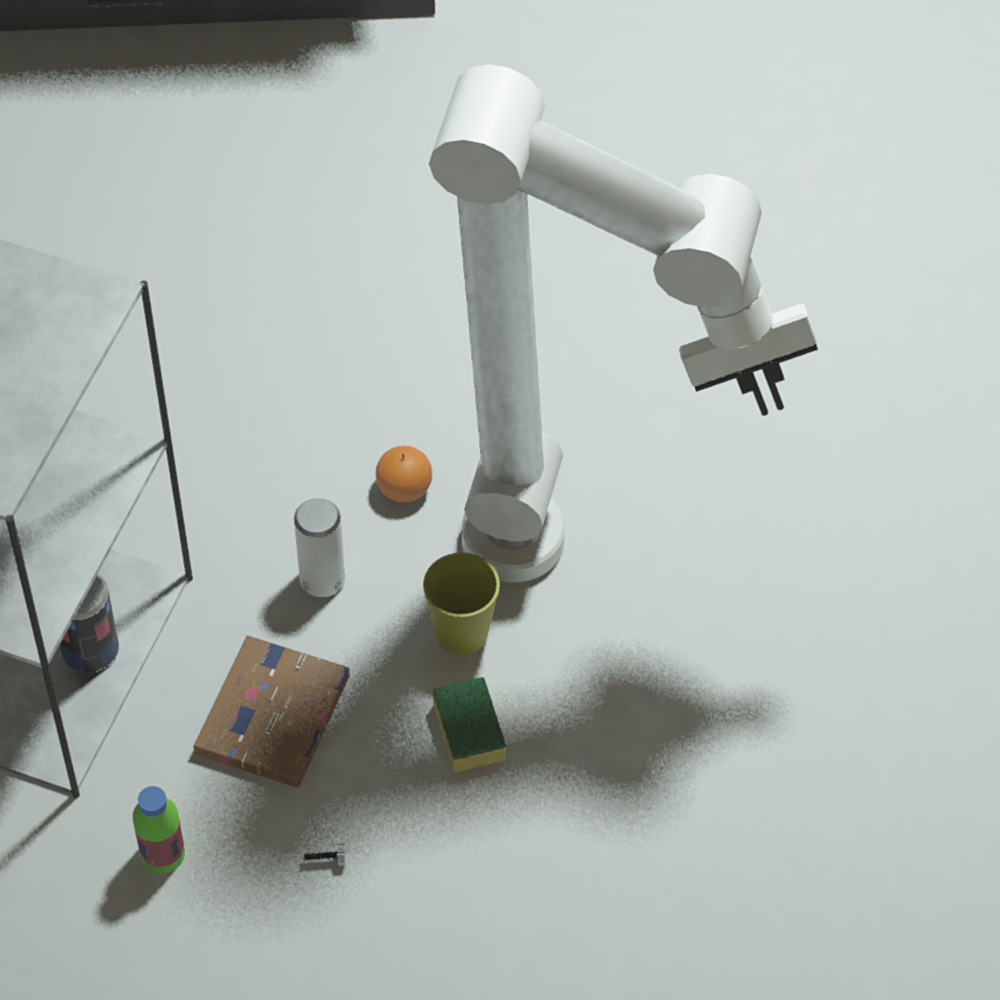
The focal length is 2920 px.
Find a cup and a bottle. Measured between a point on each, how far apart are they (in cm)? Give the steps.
Cup: pixel (461, 600), depth ≈ 334.7 cm
Bottle: pixel (158, 831), depth ≈ 310.0 cm
Offset across the image ≈ 39.7 cm
Depth offset = 334.7 − 310.0 = 24.7 cm
Distance = √(offset across the image² + depth offset²) = √(39.7² + 24.7²) = 46.8 cm
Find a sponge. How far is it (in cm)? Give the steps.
Location: (469, 724)
Edges: (456, 683), (482, 765)
Size in pixels = √((482 − 456)² + (765 − 683)²) = 86 px
True size ≈ 9.8 cm
Distance = focal length × true size ÷ size in pixels = 2920 × 9.8 ÷ 86 = 332.7 cm
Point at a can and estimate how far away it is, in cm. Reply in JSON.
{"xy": [92, 632], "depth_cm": 323.7}
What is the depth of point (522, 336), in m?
3.058
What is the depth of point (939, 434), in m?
3.510
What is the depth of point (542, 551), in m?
3.370
